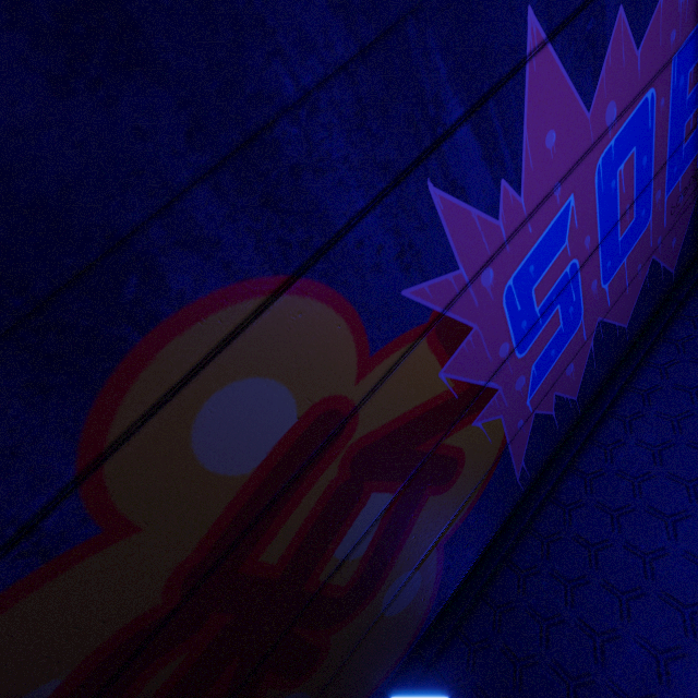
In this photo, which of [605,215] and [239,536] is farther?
[605,215]

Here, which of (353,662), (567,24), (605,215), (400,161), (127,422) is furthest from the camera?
(605,215)

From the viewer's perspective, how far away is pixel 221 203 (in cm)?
143

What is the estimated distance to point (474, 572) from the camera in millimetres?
3582

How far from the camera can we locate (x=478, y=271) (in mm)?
2393

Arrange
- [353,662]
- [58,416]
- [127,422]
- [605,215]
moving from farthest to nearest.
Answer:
1. [605,215]
2. [353,662]
3. [127,422]
4. [58,416]

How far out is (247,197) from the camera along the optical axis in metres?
1.48

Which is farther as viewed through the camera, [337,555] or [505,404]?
[505,404]

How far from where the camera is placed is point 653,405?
12.6 feet

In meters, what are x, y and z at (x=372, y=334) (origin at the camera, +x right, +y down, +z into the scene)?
(0.14, -0.09, 2.04)

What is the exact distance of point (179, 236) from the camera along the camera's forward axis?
1.38 meters

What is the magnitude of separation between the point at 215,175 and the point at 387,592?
3195mm

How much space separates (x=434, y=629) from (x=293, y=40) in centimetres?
457

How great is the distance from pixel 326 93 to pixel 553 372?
3.09m

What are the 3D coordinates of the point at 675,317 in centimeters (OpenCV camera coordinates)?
(406, -39, 434)

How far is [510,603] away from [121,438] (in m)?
3.74

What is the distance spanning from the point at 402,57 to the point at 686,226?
14.9ft

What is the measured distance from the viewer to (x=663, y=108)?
10.3 feet

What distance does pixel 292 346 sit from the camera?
5.86 ft

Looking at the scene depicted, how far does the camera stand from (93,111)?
3.42 feet

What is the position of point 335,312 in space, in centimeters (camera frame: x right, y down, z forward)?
(-7, -20, 187)

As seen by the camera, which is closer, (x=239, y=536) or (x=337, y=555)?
(x=239, y=536)

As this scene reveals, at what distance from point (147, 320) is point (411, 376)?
1.56 meters
